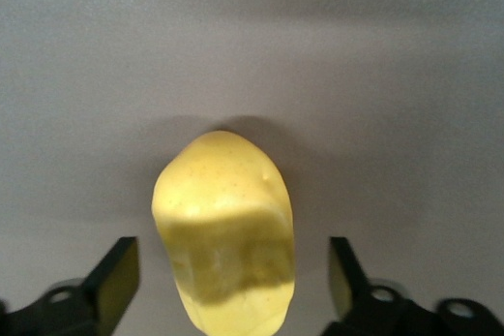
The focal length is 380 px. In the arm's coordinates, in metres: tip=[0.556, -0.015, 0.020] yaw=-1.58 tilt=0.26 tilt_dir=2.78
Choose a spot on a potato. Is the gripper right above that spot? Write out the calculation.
Potato: at (221, 206)
Going straight down, the gripper lands at: (233, 266)
Gap right in the picture ≈ 0.000 m
Gap up in the picture ≈ 0.040 m
Picture right, in the arm's axes = (cos(yaw), sin(yaw)) = (cos(-1.58), sin(-1.58)) = (-0.009, -1.000)
Picture up, in the arm's axes = (-sin(yaw), cos(yaw)) = (1.000, -0.009)
Move = gap right × picture right + gap up × picture up = 0.000 × (-0.009, -1.000) + 0.040 × (1.000, -0.009) = (0.040, 0.000) m
Target = tip + move = (0.556, -0.015) + (0.040, 0.000) = (0.596, -0.015) m
Length of the move = √(0.040² + 0.000²) = 0.040 m
Lined up (within 0.02 m)? 0.040 ≥ 0.02, so no
